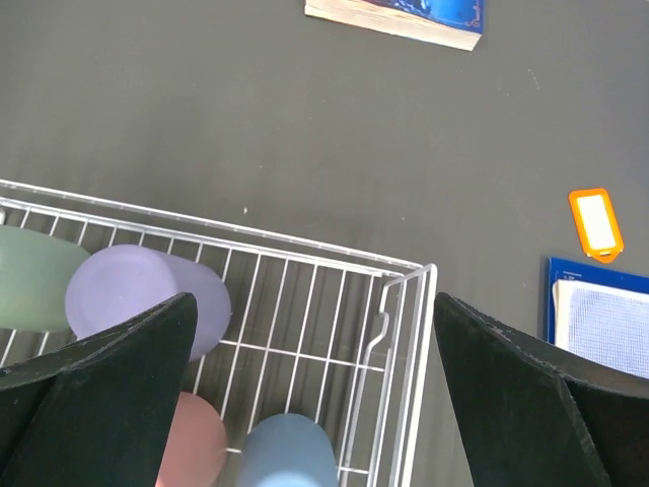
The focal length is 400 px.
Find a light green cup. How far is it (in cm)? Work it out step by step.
Pixel: (39, 263)
Opposite edges: (29, 330), (45, 235)
Span in the image = sqrt((45 - 29)^2 + (330 - 235)^2) = 96 px
True span: about 7.2 cm
Depth = focal length * true span / span in the image = 400 * 7.2 / 96 = 30.0 cm
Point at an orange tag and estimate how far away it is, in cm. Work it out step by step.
Pixel: (595, 220)
Opposite edges: (586, 190), (608, 262)
Span in the image = sqrt((608 - 586)^2 + (262 - 190)^2) = 75 px
True span: about 8.6 cm
Depth = focal length * true span / span in the image = 400 * 8.6 / 75 = 45.9 cm
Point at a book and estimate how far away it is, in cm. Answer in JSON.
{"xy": [447, 22], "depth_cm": 45.9}
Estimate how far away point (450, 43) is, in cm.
48.1
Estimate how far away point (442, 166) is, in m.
0.449
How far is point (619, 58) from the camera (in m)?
0.509
